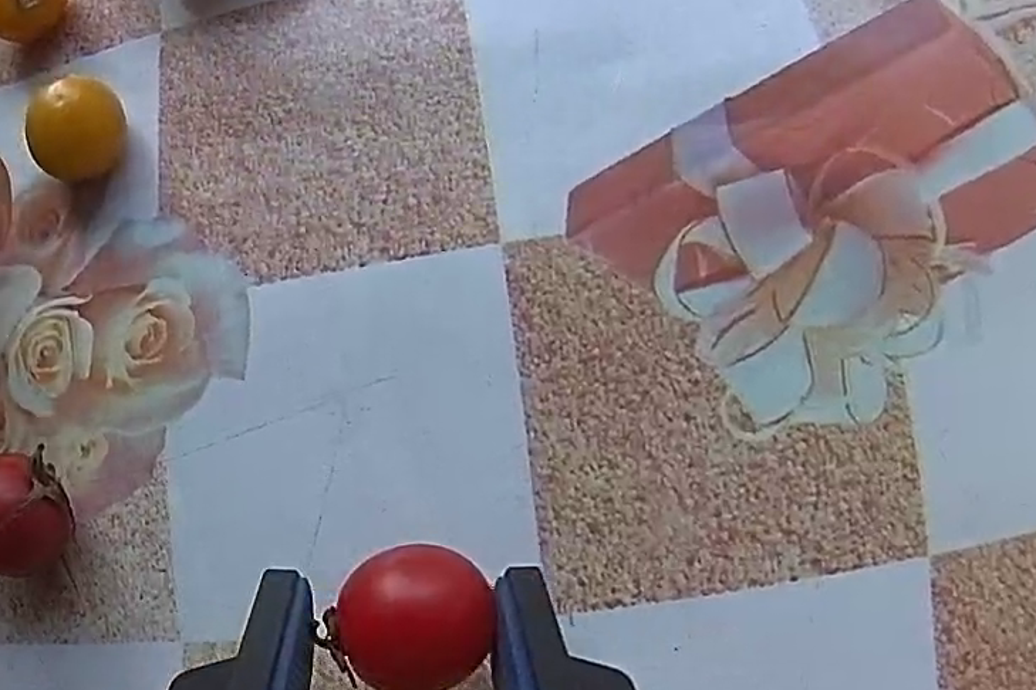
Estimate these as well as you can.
If I stand where the camera is, which way do I move my hand to go from the red tomato near <414, 623> to the yellow tomato near <74, 124>, left or right? left
From the camera's view, to catch the red tomato near <414, 623> before it topples sideways into the yellow tomato near <74, 124>, put the support on its right or left side? left
